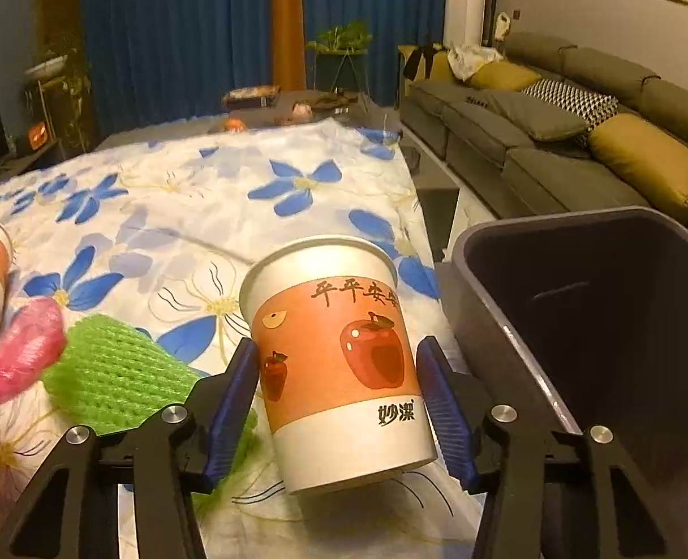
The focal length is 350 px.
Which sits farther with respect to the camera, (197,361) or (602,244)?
(602,244)

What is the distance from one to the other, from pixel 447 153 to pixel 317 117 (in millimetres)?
1263

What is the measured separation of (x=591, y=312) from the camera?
23.7 cm

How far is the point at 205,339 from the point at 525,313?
0.207 m

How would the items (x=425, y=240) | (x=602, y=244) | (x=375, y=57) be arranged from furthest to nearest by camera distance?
(x=375, y=57), (x=425, y=240), (x=602, y=244)

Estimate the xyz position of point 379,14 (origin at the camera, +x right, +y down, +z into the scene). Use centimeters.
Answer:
(32.3, -225.7, 236.5)

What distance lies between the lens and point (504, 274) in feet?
0.646

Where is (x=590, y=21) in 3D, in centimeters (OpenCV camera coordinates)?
(158.1, -159.1, 131.6)

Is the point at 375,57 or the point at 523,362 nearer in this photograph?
the point at 523,362

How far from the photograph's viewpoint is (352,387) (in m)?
0.098

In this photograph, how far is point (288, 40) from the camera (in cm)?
239.2

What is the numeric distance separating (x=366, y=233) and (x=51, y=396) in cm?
24.1

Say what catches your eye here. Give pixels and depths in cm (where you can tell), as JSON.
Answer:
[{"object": "dark grey trash bin", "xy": [639, 344]}, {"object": "green foam net sleeve", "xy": [114, 378]}, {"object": "grey sofa", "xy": [558, 175], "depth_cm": 103.3}]

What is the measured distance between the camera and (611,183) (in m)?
1.038

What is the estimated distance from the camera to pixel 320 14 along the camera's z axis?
7.571ft

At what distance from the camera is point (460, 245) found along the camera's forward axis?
16.9 cm

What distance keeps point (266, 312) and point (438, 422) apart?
6.6 cm

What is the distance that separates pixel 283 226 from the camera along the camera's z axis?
0.266 metres
